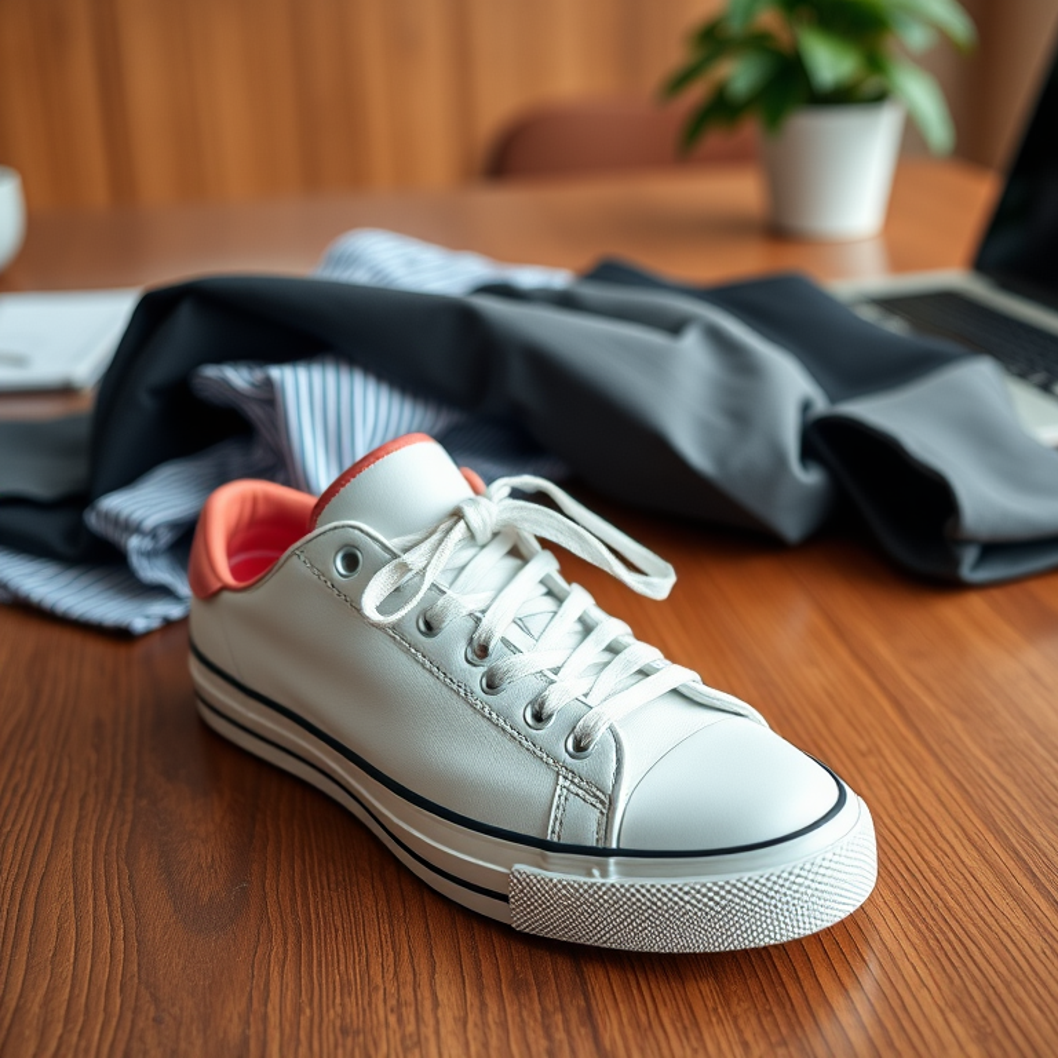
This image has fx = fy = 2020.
Of the pair the sneaker toe cap at pixel (725, 790) and the white ceramic planter at pixel (832, 170), the one farther out is the white ceramic planter.
The z-distance from the camera to the rubber sole at pixel (575, 874) is sixty-seven centimetres.
From where the picture was taken, the laptop keyboard at pixel (1027, 351) is about one hundred seventeen centimetres away.
In camera coordinates, pixel (1028, 219) has a depth of one hundred thirty-two centimetres.
In terms of distance to the camera, between pixel (594, 408) and the white sneaker at pixel (507, 711) the larger belongs to pixel (594, 408).
